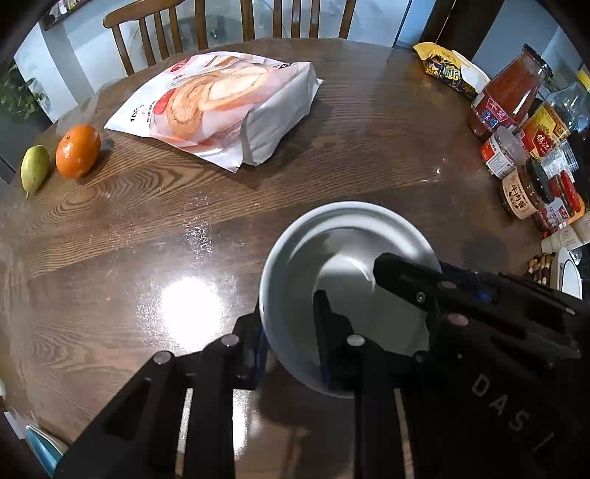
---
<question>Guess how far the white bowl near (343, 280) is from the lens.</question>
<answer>14 cm</answer>
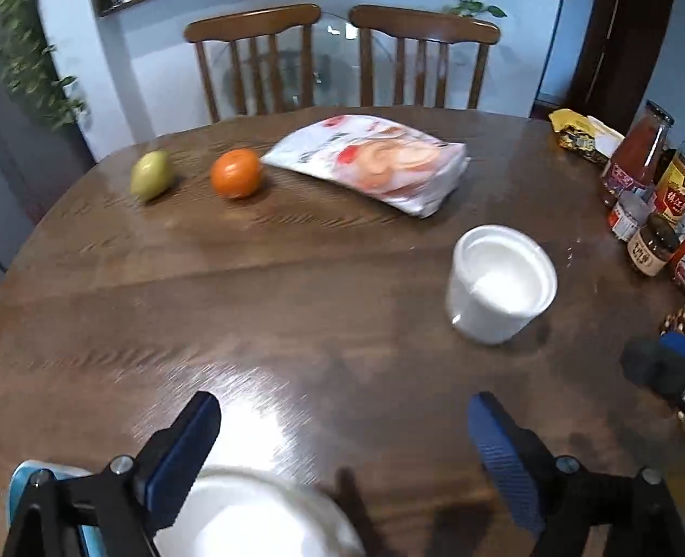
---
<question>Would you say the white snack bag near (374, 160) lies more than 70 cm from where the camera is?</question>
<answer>No</answer>
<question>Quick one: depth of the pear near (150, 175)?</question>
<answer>35 cm</answer>
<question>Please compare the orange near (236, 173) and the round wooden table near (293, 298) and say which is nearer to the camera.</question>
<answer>The round wooden table</answer>
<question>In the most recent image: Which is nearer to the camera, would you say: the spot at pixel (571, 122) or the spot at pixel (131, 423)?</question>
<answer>The spot at pixel (131, 423)</answer>
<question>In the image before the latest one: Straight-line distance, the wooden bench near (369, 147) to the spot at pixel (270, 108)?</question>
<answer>11 cm</answer>
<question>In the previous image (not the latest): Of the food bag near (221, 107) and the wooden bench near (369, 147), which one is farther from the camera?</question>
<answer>The wooden bench</answer>
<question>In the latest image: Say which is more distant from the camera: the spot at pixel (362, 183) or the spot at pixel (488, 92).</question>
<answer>The spot at pixel (488, 92)</answer>
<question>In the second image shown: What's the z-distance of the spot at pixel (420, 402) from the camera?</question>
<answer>23 cm</answer>
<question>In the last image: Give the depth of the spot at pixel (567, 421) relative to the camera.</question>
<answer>21 cm</answer>
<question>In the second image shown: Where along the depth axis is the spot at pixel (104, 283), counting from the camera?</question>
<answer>31 cm</answer>
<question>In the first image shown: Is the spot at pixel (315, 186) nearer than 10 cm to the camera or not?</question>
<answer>No</answer>
